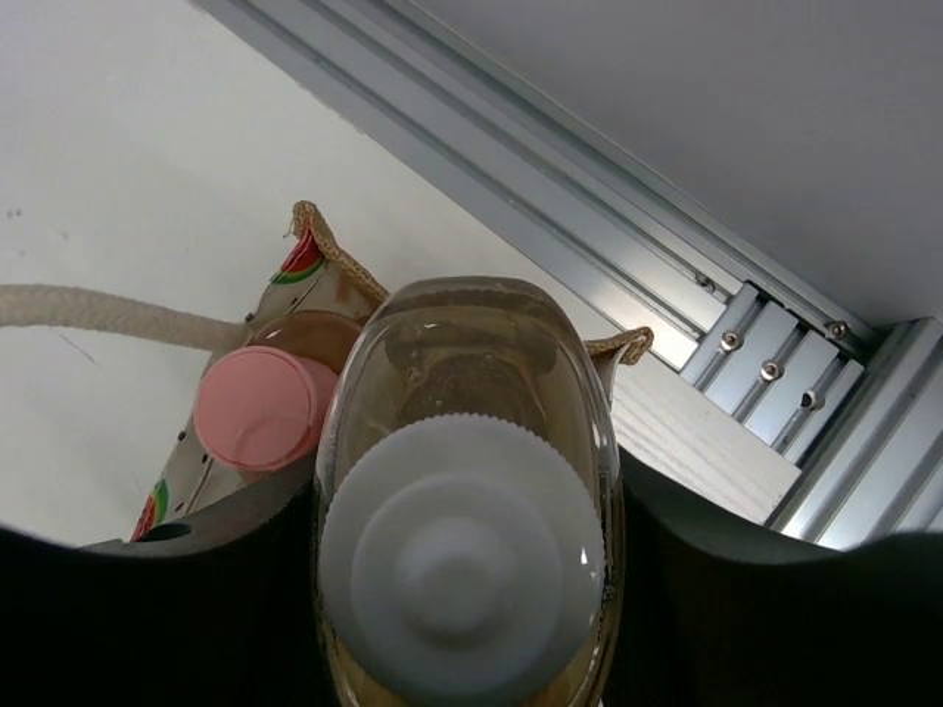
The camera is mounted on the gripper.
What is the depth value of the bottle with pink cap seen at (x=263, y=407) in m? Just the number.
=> 0.134
